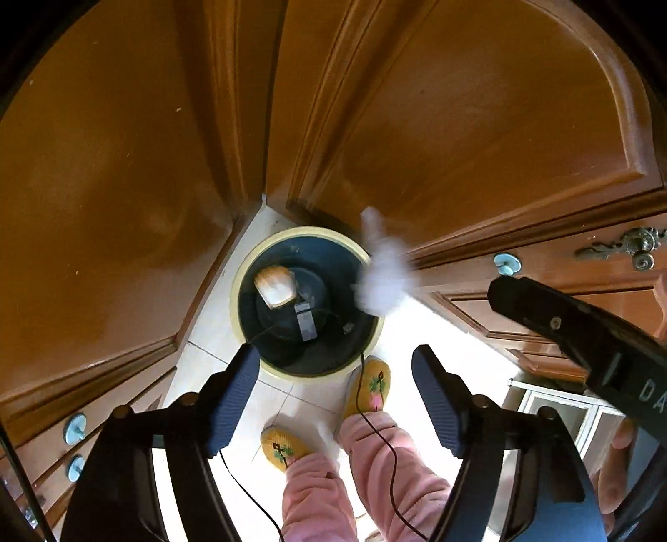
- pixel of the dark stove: No dark stove visible
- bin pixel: (246, 267)
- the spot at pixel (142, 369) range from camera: 264 mm
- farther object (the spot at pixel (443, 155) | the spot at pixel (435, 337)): The spot at pixel (435, 337)
